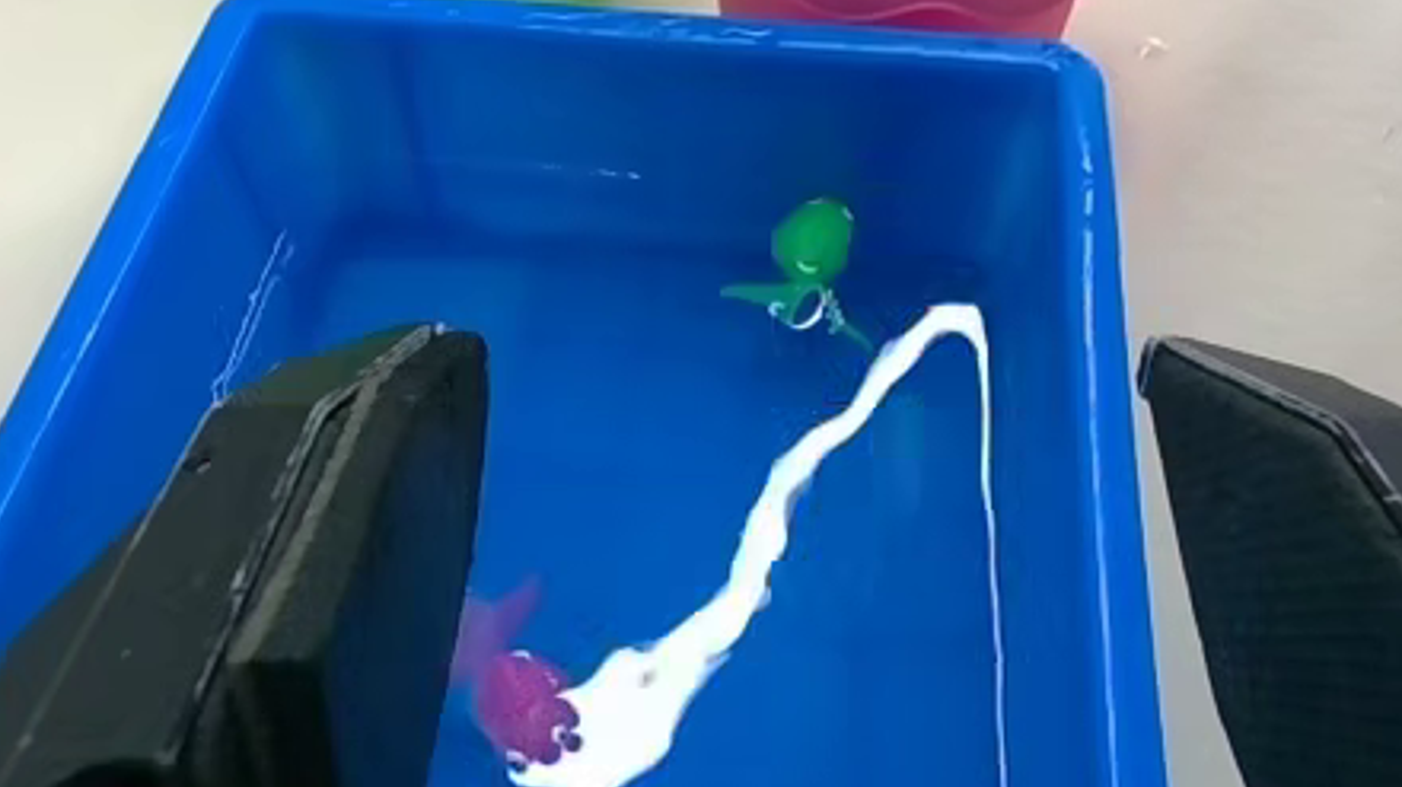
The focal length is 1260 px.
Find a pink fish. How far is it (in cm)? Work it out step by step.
Pixel: (527, 718)
Endpoints: (471, 692), (556, 665)
Apparent size = √((556 - 471)² + (692 - 665)²) = 89 px
True size ≈ 1.7 cm
Distance = focal length × true size / apparent size = 1260 × 1.7 / 89 = 24.1 cm
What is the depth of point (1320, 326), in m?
0.317
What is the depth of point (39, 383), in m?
0.207
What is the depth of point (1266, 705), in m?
0.078
